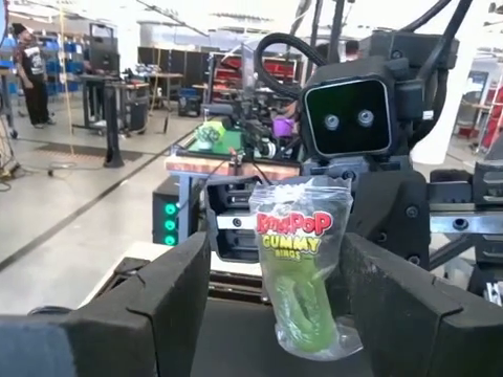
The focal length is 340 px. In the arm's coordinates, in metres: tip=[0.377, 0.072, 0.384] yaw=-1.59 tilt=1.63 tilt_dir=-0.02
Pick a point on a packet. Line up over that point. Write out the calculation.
Packet: pixel (298, 266)
Where the gripper would land: (278, 250)
Error right in the image ≈ 0.007 m
Error up in the image ≈ -0.001 m
Image right, in the arm's axes = (cos(yaw), sin(yaw)) = (cos(-1.59), sin(-1.59)) = (-0.019, -1.000)
Image up, in the arm's axes = (-sin(yaw), cos(yaw)) = (1.000, -0.019)
Move = error right × image right + error up × image up = 0.007 × (-0.019, -1.000) + (-0.001) × (1.000, -0.019) = (-0.001, -0.007) m
Target = tip + move = (0.377, 0.072) + (-0.001, -0.007) = (0.376, 0.065) m
Length of the move = √((-0.001)² + (-0.007)²) = 0.007 m
Already lined up (within 0.02 m)? 0.007 < 0.02, so yes
